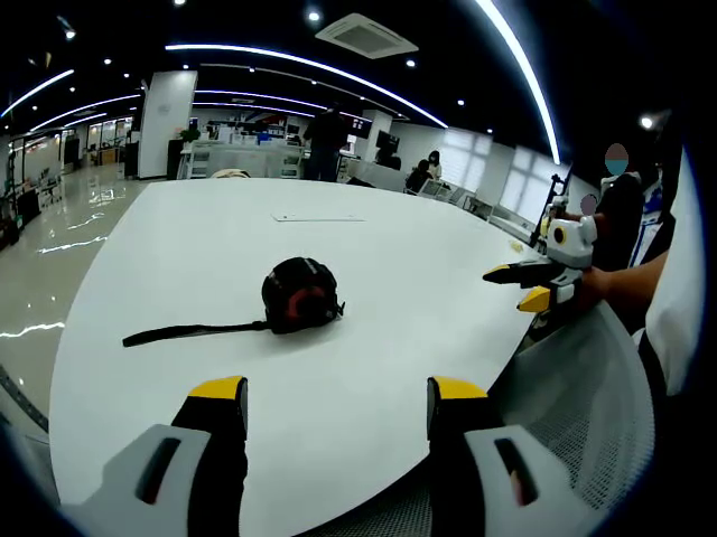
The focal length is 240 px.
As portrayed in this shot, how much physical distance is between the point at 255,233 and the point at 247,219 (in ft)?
0.28

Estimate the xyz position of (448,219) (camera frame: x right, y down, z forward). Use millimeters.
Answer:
(552, -297, 1208)

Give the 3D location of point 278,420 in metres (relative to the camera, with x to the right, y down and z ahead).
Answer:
(-0.064, 0.132, 0.175)

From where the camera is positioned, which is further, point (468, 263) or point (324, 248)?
point (468, 263)

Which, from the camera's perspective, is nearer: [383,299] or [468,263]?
[383,299]

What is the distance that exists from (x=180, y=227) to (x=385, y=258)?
48.4 cm

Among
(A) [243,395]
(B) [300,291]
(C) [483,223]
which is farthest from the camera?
(C) [483,223]

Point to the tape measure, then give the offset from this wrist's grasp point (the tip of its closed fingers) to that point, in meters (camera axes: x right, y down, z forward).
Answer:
(300, 295), offset (-0.056, -0.034, 0.133)

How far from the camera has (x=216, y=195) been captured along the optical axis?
2.246 ft

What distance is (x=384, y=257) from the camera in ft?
1.75

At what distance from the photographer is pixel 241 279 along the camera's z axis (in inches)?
13.37

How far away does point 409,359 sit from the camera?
279 millimetres

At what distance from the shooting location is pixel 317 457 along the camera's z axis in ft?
0.50

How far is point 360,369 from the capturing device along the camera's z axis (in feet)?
0.82

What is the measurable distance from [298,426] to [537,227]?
257.4 cm

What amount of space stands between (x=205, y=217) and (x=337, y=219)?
14.98 inches

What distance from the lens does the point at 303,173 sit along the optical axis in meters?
3.19

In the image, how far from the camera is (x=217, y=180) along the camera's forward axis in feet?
2.86
